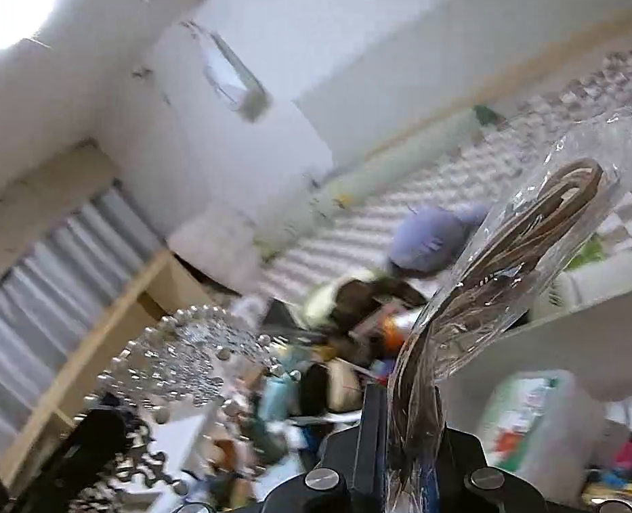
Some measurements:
Which has the lower depth value, the spot at x=98, y=241 or the spot at x=408, y=170? Answer: Should be the spot at x=408, y=170.
Tell me the distance between the camera and the spot at x=171, y=105. Answer: It's 1.48 m away.
Length of the straight line joining the spot at x=285, y=146 and the spot at x=379, y=185? Answer: approx 0.39 m
How far from the camera would you say the spot at x=285, y=146 is? Answer: About 1.46 m.
